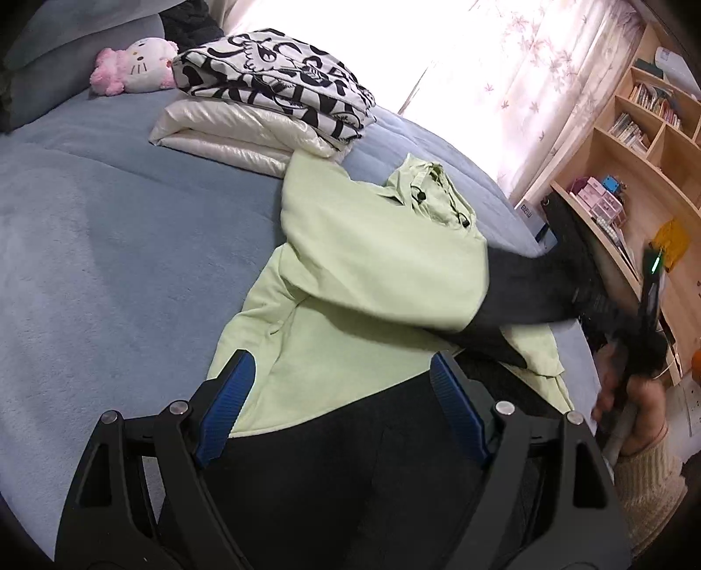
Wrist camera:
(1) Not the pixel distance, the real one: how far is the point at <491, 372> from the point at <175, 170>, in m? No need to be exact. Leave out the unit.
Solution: 0.50
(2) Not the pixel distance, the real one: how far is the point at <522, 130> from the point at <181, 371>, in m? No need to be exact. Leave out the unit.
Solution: 1.79
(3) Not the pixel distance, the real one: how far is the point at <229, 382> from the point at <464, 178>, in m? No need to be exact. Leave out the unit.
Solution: 1.01
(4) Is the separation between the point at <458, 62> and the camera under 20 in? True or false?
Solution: false
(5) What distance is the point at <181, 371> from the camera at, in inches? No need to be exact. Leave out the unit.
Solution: 6
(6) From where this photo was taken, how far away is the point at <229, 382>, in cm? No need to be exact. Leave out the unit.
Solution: 9
